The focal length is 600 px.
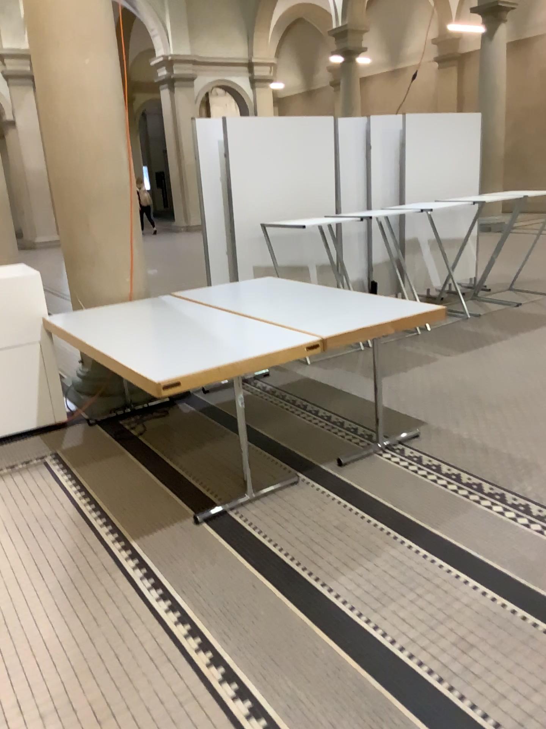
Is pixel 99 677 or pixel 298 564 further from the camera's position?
pixel 298 564

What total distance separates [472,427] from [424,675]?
6.23 ft

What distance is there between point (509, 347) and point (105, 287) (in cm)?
317

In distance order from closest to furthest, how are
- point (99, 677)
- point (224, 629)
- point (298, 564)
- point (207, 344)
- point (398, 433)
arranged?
point (99, 677)
point (224, 629)
point (298, 564)
point (207, 344)
point (398, 433)

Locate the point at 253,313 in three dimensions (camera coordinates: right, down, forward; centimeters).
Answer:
(-10, -24, 332)

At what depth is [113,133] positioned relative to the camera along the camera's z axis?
376 centimetres

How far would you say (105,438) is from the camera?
144 inches

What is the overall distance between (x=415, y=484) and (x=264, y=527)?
2.58 ft

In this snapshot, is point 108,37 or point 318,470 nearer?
point 318,470

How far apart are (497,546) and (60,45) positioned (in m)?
3.60

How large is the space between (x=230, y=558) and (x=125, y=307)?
1855 millimetres

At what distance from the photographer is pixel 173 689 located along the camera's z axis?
182 centimetres

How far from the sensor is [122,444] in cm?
356

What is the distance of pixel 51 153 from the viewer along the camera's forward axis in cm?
376

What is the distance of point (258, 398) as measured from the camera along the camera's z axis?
406cm

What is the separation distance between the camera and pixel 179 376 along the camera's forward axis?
2418 mm

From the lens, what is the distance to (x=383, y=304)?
3480 mm

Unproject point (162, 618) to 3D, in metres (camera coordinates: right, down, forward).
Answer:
(-0.39, 0.92, 2.12)

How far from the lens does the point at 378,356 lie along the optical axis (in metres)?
4.80

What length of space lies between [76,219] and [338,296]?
1.76 metres

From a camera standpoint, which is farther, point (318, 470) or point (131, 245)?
point (131, 245)

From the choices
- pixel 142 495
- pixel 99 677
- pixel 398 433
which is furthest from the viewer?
pixel 398 433

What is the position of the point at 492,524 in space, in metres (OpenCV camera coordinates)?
(0.93, 0.71, 2.53)
